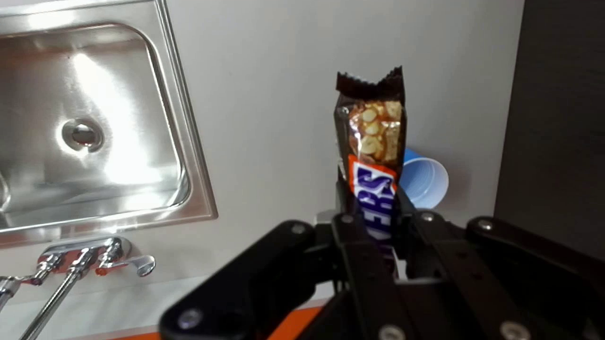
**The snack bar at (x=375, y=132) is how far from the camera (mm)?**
150

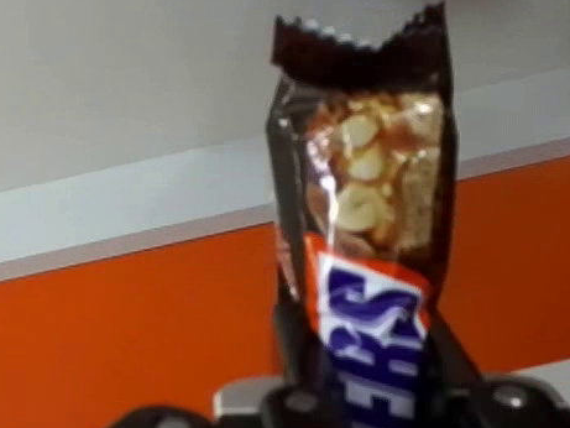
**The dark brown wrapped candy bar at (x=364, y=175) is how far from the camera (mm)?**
152

